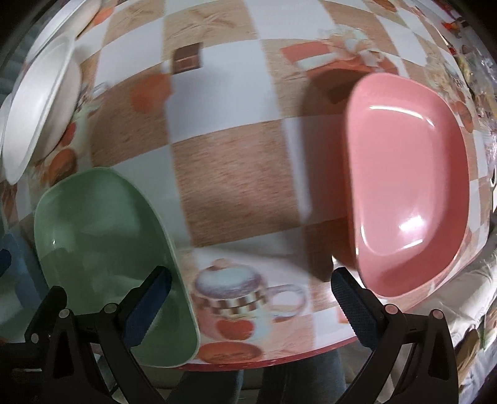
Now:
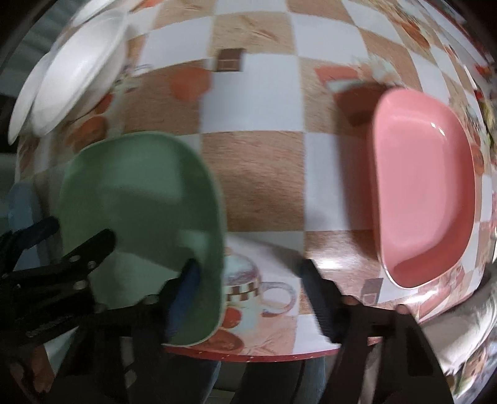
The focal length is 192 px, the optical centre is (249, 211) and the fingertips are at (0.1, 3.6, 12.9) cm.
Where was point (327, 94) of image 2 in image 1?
[299, 73]
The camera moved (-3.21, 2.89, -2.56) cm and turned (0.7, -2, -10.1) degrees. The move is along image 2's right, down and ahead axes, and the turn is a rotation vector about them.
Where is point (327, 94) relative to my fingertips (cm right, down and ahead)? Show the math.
Match in image 1: (299, 73)
Lens distortion: too large to triangulate
Depth ≈ 11.4 cm
Right of the camera ≈ 5.8 cm
Down from the camera ≈ -8.7 cm
From the fingertips = (right, down, depth) − fingertips = (5.8, -8.7, 11.4) − (0.1, 3.6, 12.9) = (5.7, -12.3, -1.5) cm
Would closing now pinch that exact spot? no
